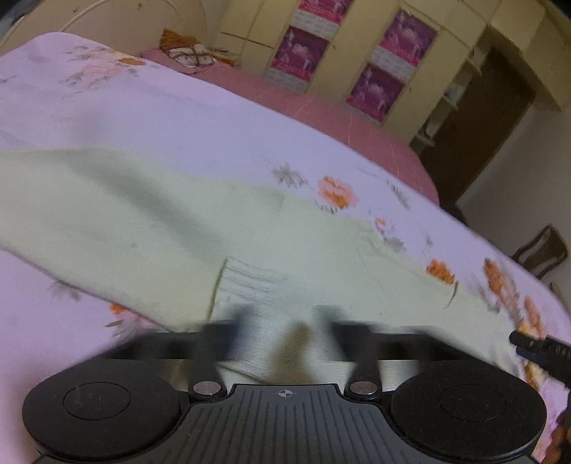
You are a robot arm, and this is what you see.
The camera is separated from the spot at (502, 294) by 35.5 centimetres.
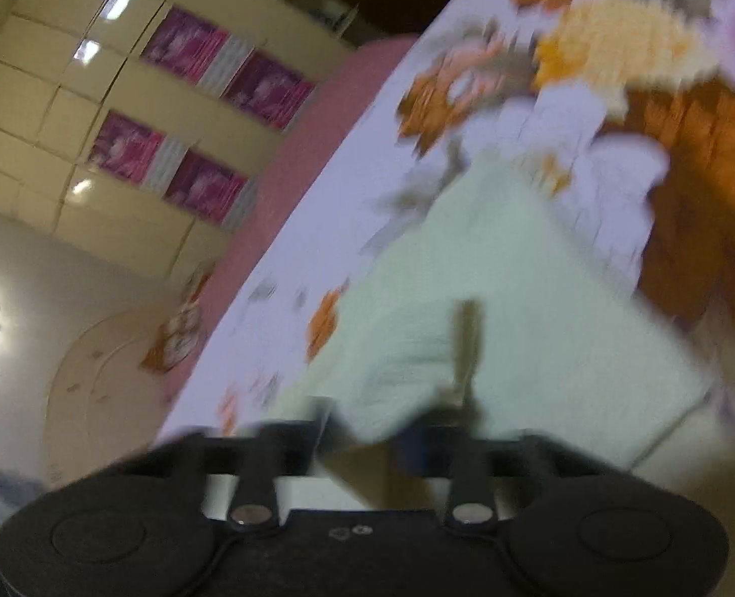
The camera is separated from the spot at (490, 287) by 15.4 centimetres.
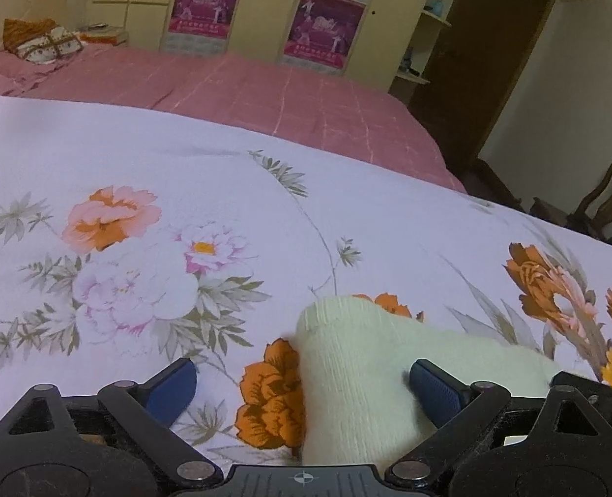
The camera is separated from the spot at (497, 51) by 240.4 centimetres.
